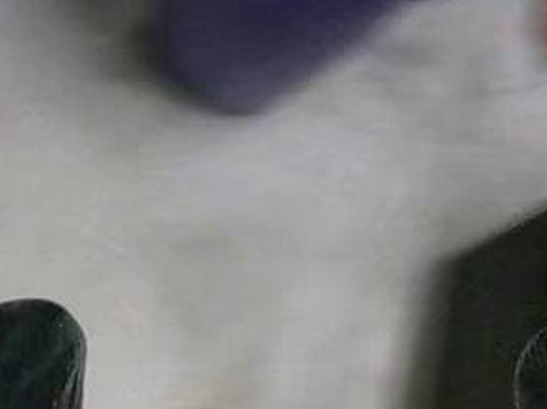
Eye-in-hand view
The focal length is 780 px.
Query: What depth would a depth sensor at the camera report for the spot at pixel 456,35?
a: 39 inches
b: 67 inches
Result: a
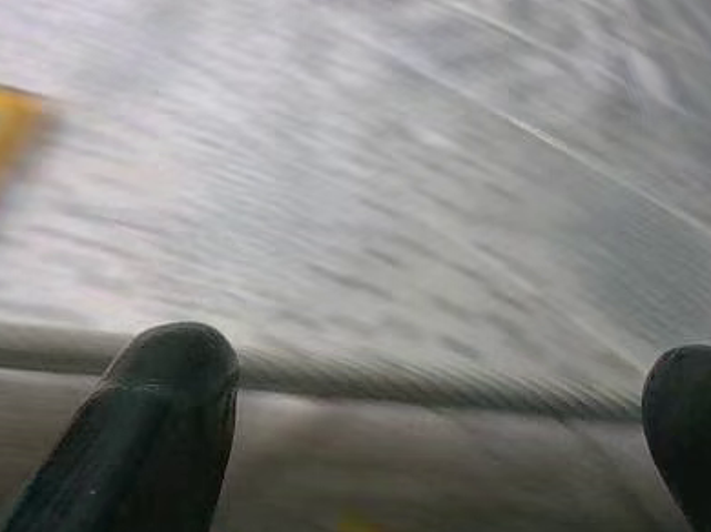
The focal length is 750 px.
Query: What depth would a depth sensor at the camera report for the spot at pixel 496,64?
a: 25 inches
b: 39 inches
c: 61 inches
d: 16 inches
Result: d
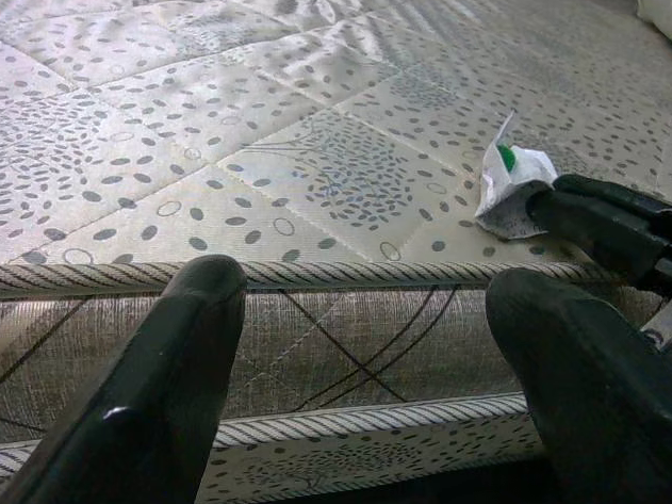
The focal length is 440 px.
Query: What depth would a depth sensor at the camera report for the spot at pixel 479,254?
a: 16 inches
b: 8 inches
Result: b
